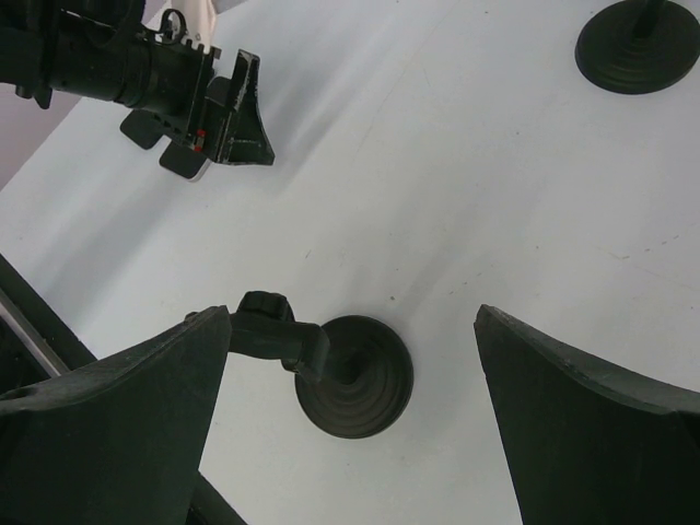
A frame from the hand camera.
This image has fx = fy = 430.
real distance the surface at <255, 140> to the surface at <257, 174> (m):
0.08
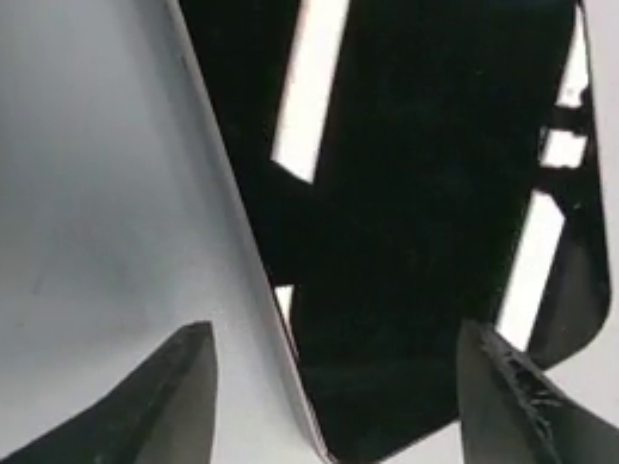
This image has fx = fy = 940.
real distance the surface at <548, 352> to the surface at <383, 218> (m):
0.06
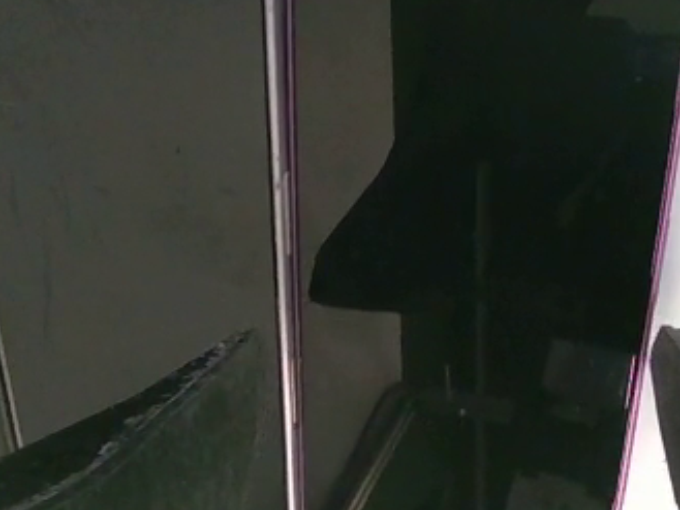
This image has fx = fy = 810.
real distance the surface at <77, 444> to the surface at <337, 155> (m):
0.08
